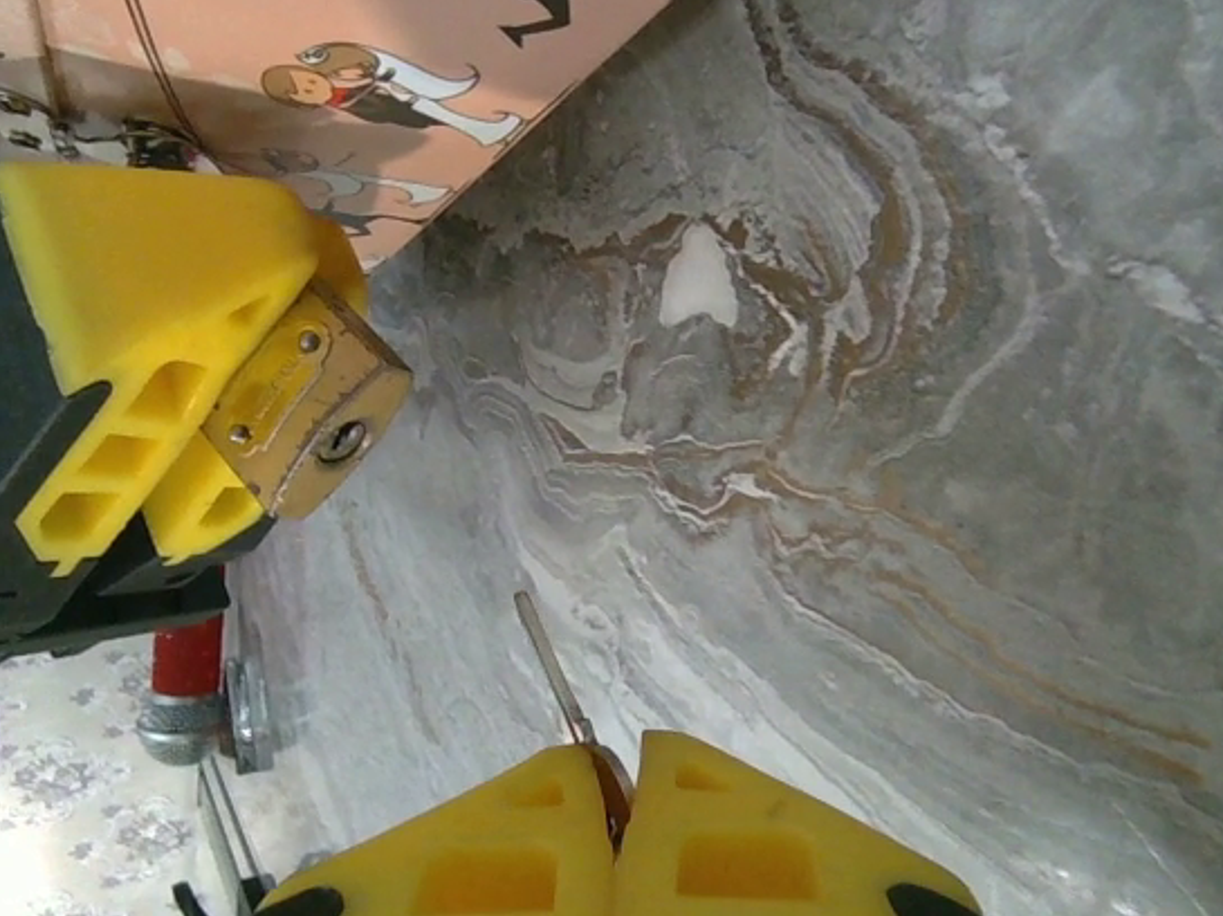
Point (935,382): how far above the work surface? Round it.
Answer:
0 centimetres
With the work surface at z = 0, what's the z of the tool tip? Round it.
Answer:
4 centimetres
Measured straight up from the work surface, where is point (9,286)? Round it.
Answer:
10 centimetres
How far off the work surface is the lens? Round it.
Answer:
9 centimetres
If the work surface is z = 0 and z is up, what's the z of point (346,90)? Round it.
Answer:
6 centimetres
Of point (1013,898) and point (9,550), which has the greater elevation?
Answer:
Point (9,550)
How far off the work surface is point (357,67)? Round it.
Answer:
6 centimetres
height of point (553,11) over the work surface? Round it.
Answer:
4 centimetres
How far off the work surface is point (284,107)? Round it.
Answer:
6 centimetres
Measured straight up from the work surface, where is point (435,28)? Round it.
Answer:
5 centimetres
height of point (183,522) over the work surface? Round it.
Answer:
8 centimetres
